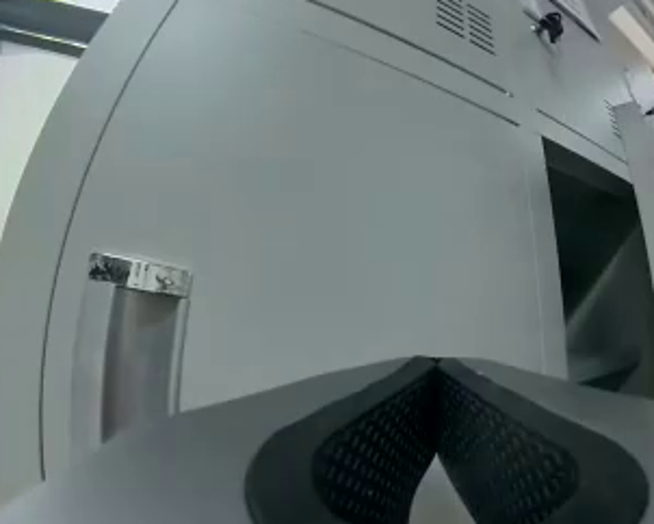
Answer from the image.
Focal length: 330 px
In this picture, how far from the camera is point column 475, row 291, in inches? 7.1 inches.
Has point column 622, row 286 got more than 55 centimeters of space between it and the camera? No.
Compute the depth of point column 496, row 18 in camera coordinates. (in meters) 0.244 meters.
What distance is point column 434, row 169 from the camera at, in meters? 0.186 meters.
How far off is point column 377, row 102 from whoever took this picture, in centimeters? 18.2 centimeters.
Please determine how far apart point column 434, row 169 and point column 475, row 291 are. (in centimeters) 7.9 centimeters.
